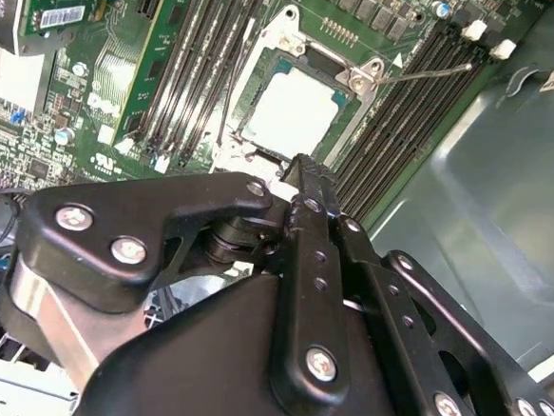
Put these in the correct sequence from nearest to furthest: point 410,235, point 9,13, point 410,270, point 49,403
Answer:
point 410,270 → point 9,13 → point 410,235 → point 49,403

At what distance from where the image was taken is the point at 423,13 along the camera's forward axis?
0.198 metres

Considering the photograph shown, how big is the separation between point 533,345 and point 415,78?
15.0 centimetres

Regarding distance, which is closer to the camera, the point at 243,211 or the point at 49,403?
the point at 243,211

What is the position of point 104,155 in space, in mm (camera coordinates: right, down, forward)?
(-112, -34, 245)

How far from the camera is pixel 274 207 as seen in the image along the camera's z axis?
0.394 feet

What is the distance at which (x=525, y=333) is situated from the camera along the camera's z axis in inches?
5.30

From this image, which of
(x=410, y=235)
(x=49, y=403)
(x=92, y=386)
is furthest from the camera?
(x=49, y=403)

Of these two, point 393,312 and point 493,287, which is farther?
point 493,287

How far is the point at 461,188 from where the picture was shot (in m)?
0.206

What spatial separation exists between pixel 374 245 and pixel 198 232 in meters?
0.188

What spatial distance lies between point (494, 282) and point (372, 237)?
111mm

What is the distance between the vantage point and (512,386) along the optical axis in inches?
3.38

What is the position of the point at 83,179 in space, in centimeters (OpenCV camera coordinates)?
(-13.1, -1.9, 25.5)

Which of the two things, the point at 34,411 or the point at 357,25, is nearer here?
the point at 357,25

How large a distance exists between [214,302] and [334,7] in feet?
0.594

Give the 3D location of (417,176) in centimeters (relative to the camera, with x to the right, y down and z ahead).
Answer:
(9.3, -2.1, 24.7)

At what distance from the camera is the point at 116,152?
244 millimetres

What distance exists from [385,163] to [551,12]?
11.6 cm

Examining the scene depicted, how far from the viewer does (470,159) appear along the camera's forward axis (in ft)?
0.689

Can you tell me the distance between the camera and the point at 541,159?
6.51 inches

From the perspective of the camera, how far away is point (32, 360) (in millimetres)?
246

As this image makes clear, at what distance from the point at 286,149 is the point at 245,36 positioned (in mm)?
68
